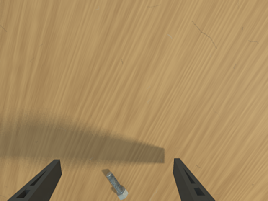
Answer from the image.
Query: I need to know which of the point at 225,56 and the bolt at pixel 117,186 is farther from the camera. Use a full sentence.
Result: Comparing the bolt at pixel 117,186 and the point at 225,56, the more distant object is the bolt at pixel 117,186.
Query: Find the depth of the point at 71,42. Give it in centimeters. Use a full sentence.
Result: The camera sees the point at 71,42 at a depth of 11.0 cm.
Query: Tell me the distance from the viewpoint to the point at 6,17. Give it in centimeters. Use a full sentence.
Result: The estimated depth of the point at 6,17 from the camera is 10.8 cm.
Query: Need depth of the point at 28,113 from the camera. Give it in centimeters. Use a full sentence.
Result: The range from the camera to the point at 28,113 is 12.5 cm.
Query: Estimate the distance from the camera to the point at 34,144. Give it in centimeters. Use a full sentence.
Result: Relative to the camera, the point at 34,144 sits at a depth of 13.1 cm.
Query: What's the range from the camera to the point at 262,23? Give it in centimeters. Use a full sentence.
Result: The distance between the lens and the point at 262,23 is 10.0 cm.
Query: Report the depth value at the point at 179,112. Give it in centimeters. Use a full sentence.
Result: The point at 179,112 lies at roughly 11.7 cm from the camera.
